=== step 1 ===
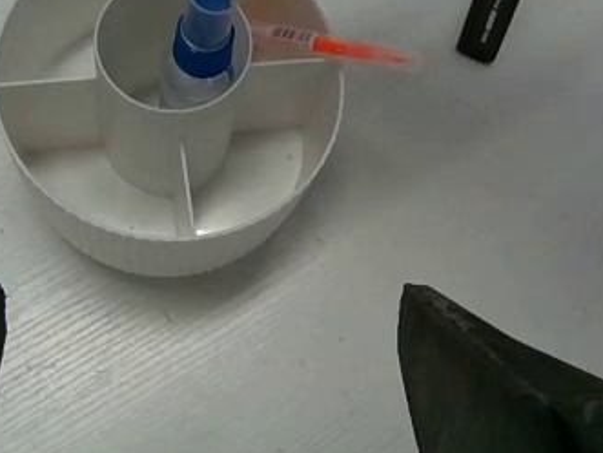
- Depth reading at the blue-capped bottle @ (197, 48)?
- 25.7 cm, roughly.
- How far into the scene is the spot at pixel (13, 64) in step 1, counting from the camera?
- Somewhere near 30.6 cm.
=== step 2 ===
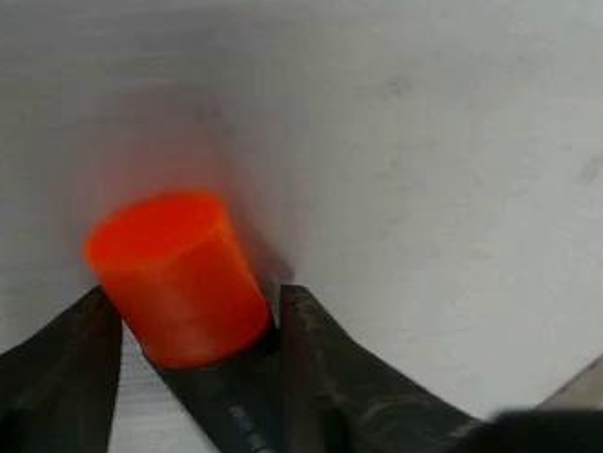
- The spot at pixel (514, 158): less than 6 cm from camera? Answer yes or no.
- no
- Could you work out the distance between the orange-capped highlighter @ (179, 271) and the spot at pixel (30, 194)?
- Just about 3.1 cm.
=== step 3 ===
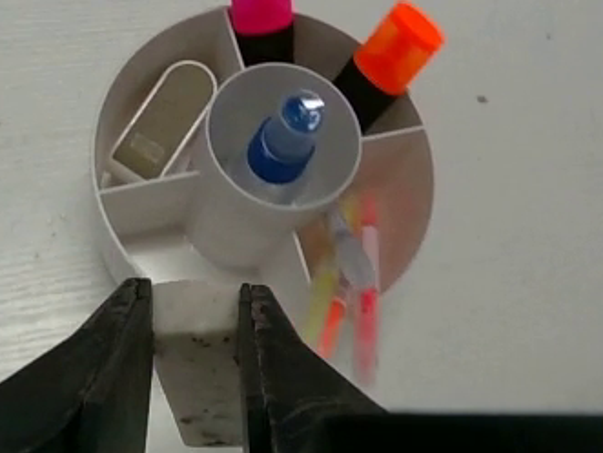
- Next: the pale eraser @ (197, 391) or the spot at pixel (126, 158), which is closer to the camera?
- The pale eraser @ (197, 391), by the look of it.
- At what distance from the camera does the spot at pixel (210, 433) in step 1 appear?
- Looks like 34.9 cm.
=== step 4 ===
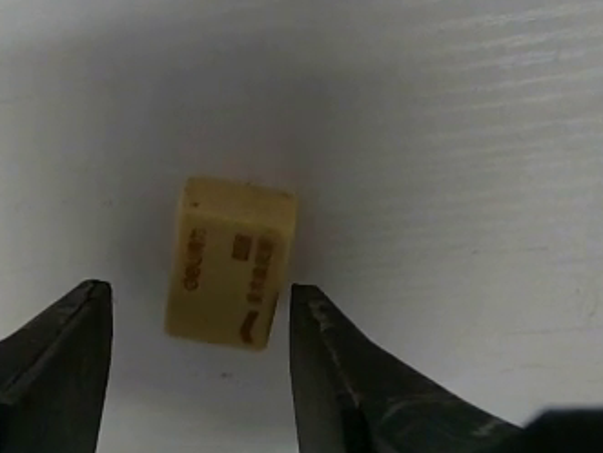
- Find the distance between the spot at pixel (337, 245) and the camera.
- About 14.7 cm from the camera.
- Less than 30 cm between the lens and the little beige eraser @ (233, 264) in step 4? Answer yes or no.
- yes
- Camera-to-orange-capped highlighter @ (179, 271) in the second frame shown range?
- The camera is 11.9 cm from the orange-capped highlighter @ (179, 271) in the second frame shown.
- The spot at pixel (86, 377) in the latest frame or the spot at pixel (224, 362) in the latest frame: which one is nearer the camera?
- The spot at pixel (86, 377) in the latest frame is closest.
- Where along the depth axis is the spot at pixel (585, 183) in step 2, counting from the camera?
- Roughly 14.6 cm from the viewpoint.
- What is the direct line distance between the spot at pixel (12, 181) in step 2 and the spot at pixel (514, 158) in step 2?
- The distance is about 9.2 cm.
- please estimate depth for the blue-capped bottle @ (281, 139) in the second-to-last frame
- Roughly 24.4 cm.
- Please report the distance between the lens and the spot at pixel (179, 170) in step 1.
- That's 30.0 cm.
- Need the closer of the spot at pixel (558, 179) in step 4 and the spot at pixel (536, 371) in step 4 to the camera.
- The spot at pixel (558, 179) in step 4 sits closer.
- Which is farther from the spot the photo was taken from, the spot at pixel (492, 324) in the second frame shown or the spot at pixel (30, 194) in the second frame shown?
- That's the spot at pixel (492, 324) in the second frame shown.
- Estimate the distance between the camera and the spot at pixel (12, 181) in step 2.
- Its depth is about 11.9 cm.
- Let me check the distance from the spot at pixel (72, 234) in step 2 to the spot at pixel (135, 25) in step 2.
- Just about 4.5 cm.
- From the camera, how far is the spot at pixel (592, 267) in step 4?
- It's 14.8 cm away.
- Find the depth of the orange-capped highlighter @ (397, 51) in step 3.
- Approximately 30.3 cm.
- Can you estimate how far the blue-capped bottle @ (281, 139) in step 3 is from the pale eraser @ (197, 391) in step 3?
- approx 10.9 cm
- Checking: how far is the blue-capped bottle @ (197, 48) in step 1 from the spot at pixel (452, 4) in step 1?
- Straight line: 24.7 cm.
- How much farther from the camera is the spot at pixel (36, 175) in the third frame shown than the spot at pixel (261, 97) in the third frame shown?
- It's 7.6 cm deeper.
